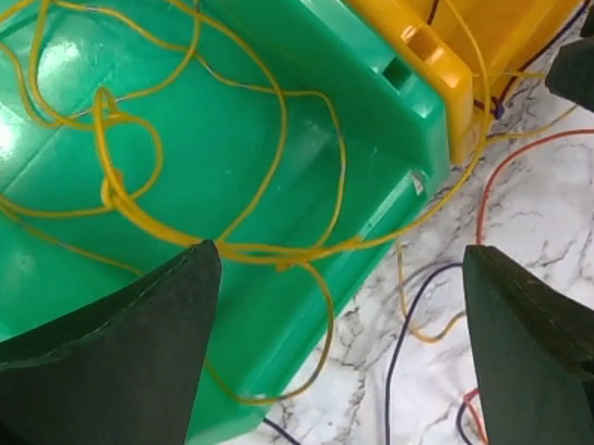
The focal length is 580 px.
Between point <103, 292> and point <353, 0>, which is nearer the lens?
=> point <353, 0>
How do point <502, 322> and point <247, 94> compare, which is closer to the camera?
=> point <502, 322>
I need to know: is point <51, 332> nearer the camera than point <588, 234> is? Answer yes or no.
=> Yes.
